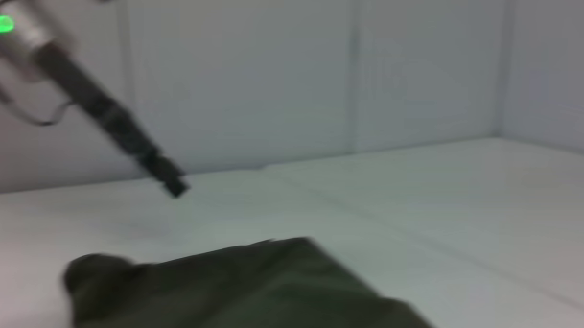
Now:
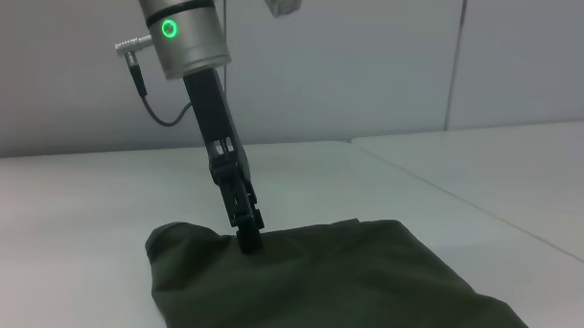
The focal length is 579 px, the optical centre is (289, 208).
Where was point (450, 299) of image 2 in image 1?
[358, 303]
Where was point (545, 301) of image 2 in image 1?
[441, 298]
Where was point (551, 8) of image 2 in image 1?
[433, 37]
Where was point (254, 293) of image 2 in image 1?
[175, 315]
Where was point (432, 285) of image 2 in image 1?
[342, 292]
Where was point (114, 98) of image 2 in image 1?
[18, 137]
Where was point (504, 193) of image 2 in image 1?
[403, 206]
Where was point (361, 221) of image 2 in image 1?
[275, 239]
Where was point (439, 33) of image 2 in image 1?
[335, 63]
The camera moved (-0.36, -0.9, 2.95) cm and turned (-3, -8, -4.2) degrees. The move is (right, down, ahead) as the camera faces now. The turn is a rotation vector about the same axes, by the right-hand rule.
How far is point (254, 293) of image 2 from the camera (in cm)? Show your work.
Match in image 1: (175, 315)
Lens distortion: small
Without the rotation = (175, 315) rotated by (3, 8, 4.2) degrees = (252, 277)
Parallax in y = 277 - 293 = -16 px
Pixels from centre = 277 - 208 = 69 px
Depth = (focal length × move down - pixels from centre × move ahead) / parallax = (579 × (-0.9) - 69 × 2.95) / (-16) = (-521.1 - 203.55) / (-16) = -724.65 / (-16) = 45.3 cm
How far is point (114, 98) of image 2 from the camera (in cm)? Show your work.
Match in image 1: (18, 137)
Lens distortion: small
Without the rotation = (18, 137) rotated by (3, 8, 4.2) degrees = (116, 95)
Parallax in y = 95 - 98 = -3 px, too small to triangulate
Depth ≈ 78.8 cm
